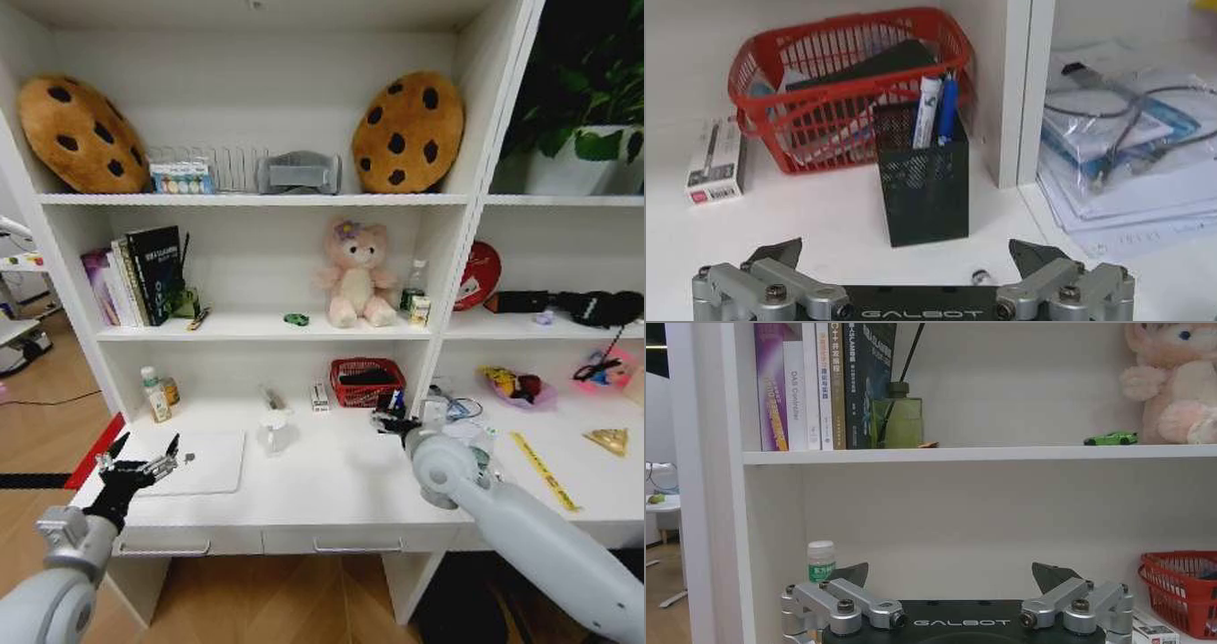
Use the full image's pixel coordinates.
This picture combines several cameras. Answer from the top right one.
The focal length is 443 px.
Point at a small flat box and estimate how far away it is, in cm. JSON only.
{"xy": [717, 162], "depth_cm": 49.2}
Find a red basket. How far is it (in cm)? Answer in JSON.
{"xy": [850, 83], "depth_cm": 40.9}
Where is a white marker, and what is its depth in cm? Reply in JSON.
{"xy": [926, 111], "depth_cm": 37.0}
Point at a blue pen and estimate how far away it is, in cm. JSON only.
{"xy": [949, 109], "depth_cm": 36.7}
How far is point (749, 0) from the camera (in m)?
0.529
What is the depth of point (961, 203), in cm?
37.2
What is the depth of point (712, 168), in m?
0.484
